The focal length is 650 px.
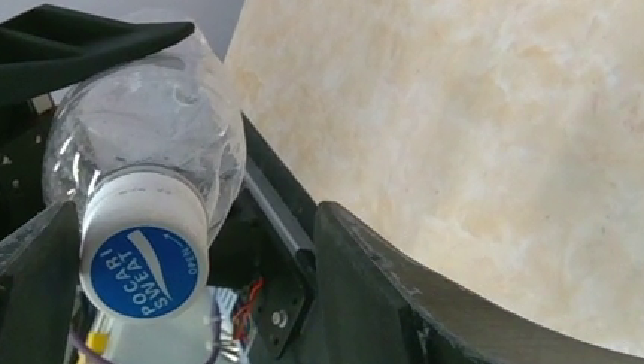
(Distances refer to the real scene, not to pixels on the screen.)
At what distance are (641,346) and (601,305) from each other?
0.079 feet

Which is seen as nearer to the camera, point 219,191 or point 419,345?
point 419,345

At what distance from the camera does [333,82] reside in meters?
0.547

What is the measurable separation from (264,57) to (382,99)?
0.220 meters

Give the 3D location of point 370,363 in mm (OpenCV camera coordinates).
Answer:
(7, 27, 104)

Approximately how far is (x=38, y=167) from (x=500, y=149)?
10.05 inches

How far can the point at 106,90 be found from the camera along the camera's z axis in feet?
0.635

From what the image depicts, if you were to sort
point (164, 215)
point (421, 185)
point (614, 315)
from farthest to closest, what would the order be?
1. point (421, 185)
2. point (614, 315)
3. point (164, 215)

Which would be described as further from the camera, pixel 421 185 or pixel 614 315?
pixel 421 185

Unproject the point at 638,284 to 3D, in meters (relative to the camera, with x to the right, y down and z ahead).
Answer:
(0.136, 0.043, 0.312)

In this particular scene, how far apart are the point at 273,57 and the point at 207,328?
28.5cm

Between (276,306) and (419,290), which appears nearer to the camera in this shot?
(419,290)

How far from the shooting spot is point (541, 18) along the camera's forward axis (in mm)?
375

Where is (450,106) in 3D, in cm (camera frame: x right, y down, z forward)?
(8.0, -4.9, 42.5)

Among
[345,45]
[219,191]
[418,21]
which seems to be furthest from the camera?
[345,45]

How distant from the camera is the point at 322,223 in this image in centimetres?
13.8

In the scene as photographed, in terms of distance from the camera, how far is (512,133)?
381 millimetres

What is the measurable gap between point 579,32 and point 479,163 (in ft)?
0.298

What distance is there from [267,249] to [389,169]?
0.157m

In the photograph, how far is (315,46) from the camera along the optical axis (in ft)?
1.911

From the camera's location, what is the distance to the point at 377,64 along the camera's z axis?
49.7 cm

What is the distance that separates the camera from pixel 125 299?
14.5 centimetres

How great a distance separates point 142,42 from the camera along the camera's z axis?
0.211 metres
